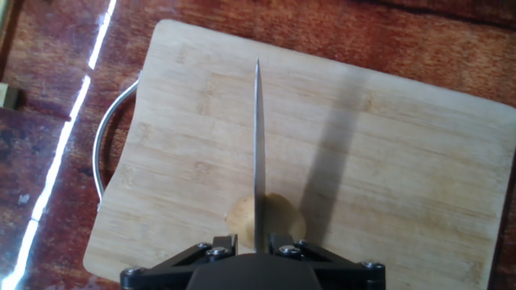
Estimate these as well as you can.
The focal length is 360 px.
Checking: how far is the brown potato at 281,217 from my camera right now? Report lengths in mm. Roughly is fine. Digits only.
254
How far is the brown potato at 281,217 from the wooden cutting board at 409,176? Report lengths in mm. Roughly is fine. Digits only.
130
